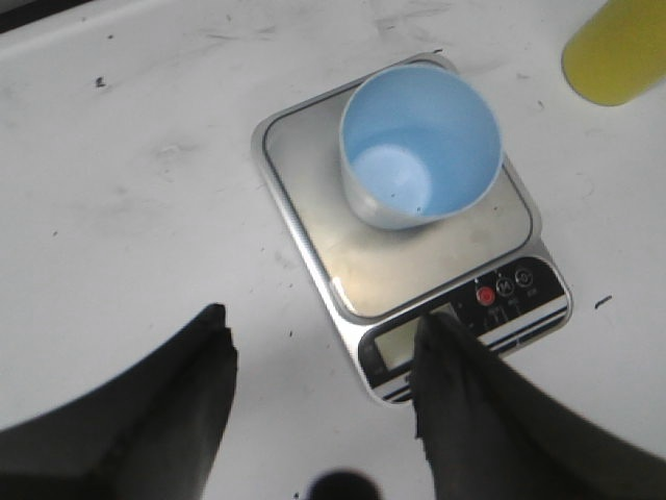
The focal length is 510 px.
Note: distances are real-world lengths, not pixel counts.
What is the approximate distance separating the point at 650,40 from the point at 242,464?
36.4 cm

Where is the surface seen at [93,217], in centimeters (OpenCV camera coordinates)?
(-15.6, -0.6, 33.3)

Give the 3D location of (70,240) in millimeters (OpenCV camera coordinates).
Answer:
(-168, 8, 329)

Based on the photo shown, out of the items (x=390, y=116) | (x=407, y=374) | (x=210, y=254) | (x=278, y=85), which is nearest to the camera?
(x=390, y=116)

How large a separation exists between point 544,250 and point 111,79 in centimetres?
31.3

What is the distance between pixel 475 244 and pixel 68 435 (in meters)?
0.275

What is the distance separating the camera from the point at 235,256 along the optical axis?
1.100 ft

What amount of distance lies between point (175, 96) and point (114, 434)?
0.322m

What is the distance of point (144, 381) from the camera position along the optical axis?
83 mm

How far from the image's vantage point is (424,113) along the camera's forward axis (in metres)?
0.269

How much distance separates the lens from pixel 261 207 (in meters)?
0.344

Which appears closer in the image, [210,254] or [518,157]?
[210,254]

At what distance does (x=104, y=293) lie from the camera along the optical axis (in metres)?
0.323

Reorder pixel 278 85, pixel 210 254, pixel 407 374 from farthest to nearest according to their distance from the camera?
pixel 278 85 > pixel 210 254 > pixel 407 374

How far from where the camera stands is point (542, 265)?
1.085ft

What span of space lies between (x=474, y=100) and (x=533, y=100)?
0.164m

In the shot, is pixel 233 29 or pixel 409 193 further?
pixel 233 29

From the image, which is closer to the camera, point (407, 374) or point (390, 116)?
point (390, 116)

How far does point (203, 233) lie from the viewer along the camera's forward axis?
1.106 ft

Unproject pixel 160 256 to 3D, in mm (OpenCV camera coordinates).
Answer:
(-112, 19, 331)

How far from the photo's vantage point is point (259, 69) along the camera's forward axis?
0.365 m

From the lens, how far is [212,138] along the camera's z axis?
352 mm

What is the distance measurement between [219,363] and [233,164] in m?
0.256
